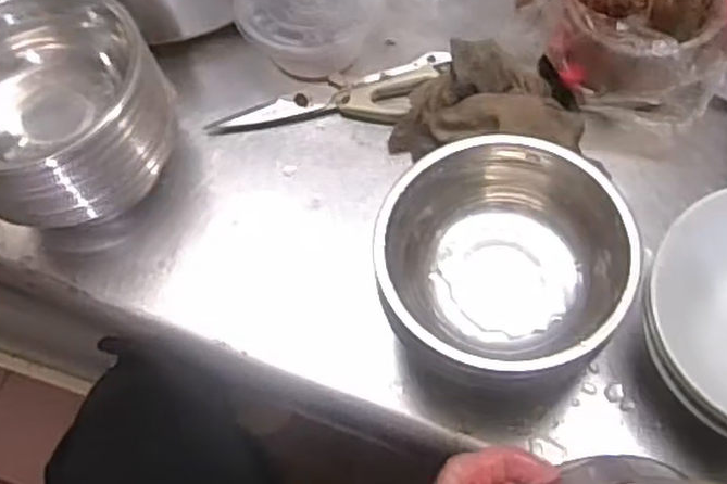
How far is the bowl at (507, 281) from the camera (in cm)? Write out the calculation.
Edges: (373, 266), (642, 266)
Real size ≈ 16.9 cm
Size in pixels = 642 − 373 = 269 px
Focal length ≈ 790 px
Depth = focal length × real size / size in pixels = 790 × 16.9 / 269 = 49.6 cm
